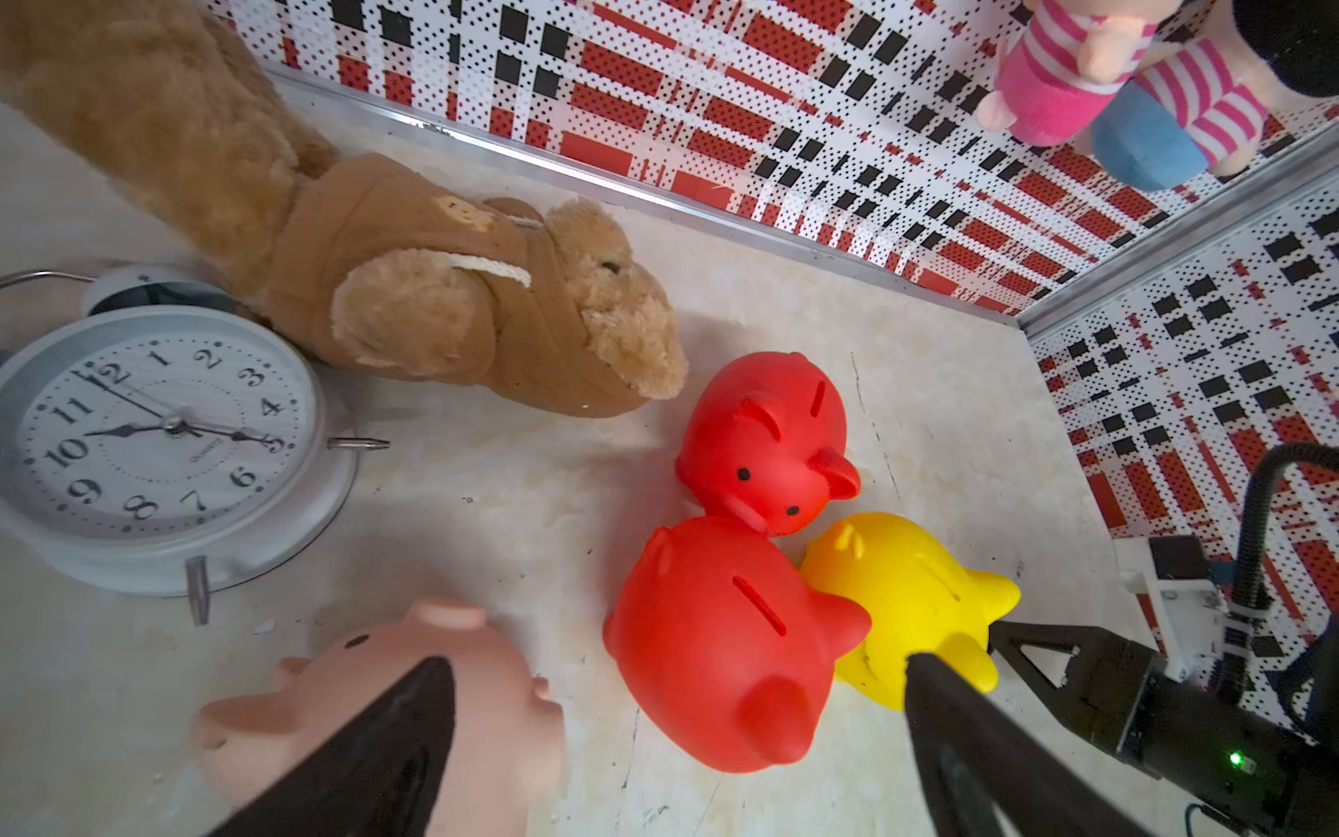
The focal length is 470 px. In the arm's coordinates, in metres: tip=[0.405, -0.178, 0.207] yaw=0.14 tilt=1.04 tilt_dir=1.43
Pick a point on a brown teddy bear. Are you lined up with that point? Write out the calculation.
Brown teddy bear: at (415, 283)
Spot straight below the gripper: (547, 688)
Error right in the picture ≈ -0.077 m
Error up in the picture ≈ 0.119 m
Picture right, in the arm's axes = (cos(yaw), sin(yaw)) = (cos(0.14), sin(0.14)) = (0.990, 0.140)
Picture up, in the arm's axes = (-sin(yaw), cos(yaw)) = (-0.140, 0.990)
Move = error right × picture right + error up × picture up = -0.077 × (0.990, 0.140) + 0.119 × (-0.140, 0.990) = (-0.093, 0.107) m
Goal = tip + move = (0.405, -0.178) + (-0.093, 0.107) = (0.312, -0.071) m
Distance to move = √((-0.093)² + 0.107²) = 0.142 m
Lined up (within 0.02 m)? 0.142 ≥ 0.02, so no
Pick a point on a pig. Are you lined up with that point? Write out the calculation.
Pig: at (764, 466)
Spot straight below the gripper: (547, 688)
Error right in the picture ≈ 0.104 m
Error up in the picture ≈ 0.103 m
Picture right, in the arm's axes = (cos(yaw), sin(yaw)) = (cos(0.14), sin(0.14)) = (0.990, 0.140)
Picture up, in the arm's axes = (-sin(yaw), cos(yaw)) = (-0.140, 0.990)
Move = error right × picture right + error up × picture up = 0.104 × (0.990, 0.140) + 0.103 × (-0.140, 0.990) = (0.089, 0.117) m
Goal = tip + move = (0.405, -0.178) + (0.089, 0.117) = (0.494, -0.061) m
Distance to move = √(0.089² + 0.117²) = 0.147 m
Lined up (within 0.02 m)? 0.147 ≥ 0.02, so no
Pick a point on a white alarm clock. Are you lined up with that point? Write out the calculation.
White alarm clock: at (174, 469)
Spot straight below the gripper: (547, 688)
Error right in the picture ≈ -0.157 m
Error up in the picture ≈ 0.075 m
Picture right, in the arm's axes = (cos(yaw), sin(yaw)) = (cos(0.14), sin(0.14)) = (0.990, 0.140)
Picture up, in the arm's axes = (-sin(yaw), cos(yaw)) = (-0.140, 0.990)
Move = error right × picture right + error up × picture up = -0.157 × (0.990, 0.140) + 0.075 × (-0.140, 0.990) = (-0.166, 0.052) m
Goal = tip + move = (0.405, -0.178) + (-0.166, 0.052) = (0.239, -0.126) m
Distance to move = √((-0.166)² + 0.052²) = 0.174 m
Lined up (within 0.02 m)? 0.174 ≥ 0.02, so no
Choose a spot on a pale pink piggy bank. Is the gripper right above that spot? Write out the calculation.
Pale pink piggy bank: at (258, 734)
Spot straight below the gripper: (547, 688)
Error right in the picture ≈ -0.089 m
Error up in the picture ≈ -0.012 m
Picture right, in the arm's axes = (cos(yaw), sin(yaw)) = (cos(0.14), sin(0.14)) = (0.990, 0.140)
Picture up, in the arm's axes = (-sin(yaw), cos(yaw)) = (-0.140, 0.990)
Move = error right × picture right + error up × picture up = -0.089 × (0.990, 0.140) + (-0.012) × (-0.140, 0.990) = (-0.086, -0.024) m
Goal = tip + move = (0.405, -0.178) + (-0.086, -0.024) = (0.319, -0.202) m
Distance to move = √((-0.086)² + (-0.024)²) = 0.089 m
Lined up (within 0.02 m)? 0.089 ≥ 0.02, so no
